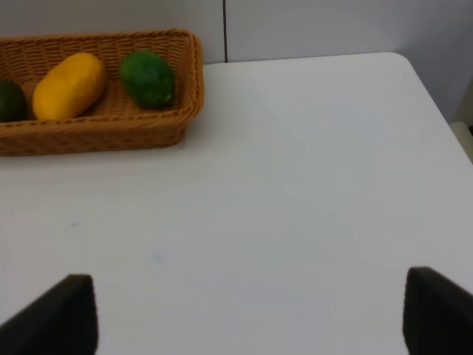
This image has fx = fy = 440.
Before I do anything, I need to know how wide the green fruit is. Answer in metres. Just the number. 0.067
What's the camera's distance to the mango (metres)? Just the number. 0.554
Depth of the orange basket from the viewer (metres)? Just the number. 0.514
